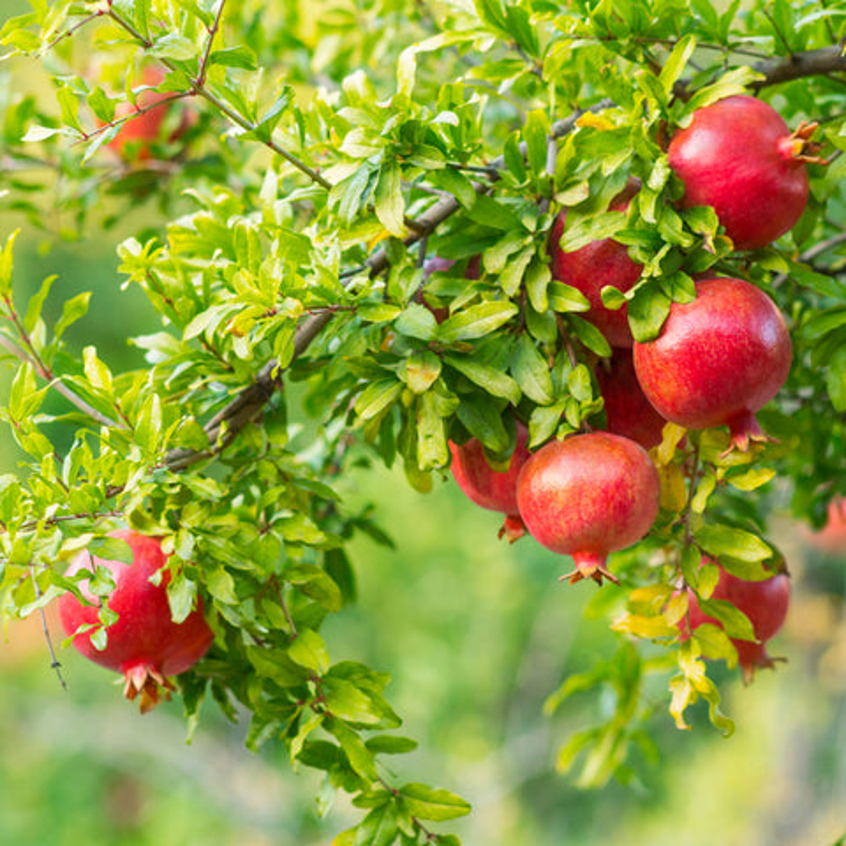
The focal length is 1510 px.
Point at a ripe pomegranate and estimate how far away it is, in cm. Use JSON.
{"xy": [136, 621], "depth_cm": 90.1}
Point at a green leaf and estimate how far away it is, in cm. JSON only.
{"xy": [476, 321], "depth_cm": 84.3}
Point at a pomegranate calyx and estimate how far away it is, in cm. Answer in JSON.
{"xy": [589, 570], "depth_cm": 83.6}
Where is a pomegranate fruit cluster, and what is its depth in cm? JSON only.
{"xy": [668, 365], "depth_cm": 81.5}
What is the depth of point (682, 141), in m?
0.84
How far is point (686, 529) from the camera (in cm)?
89.4
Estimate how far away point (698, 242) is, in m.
0.83
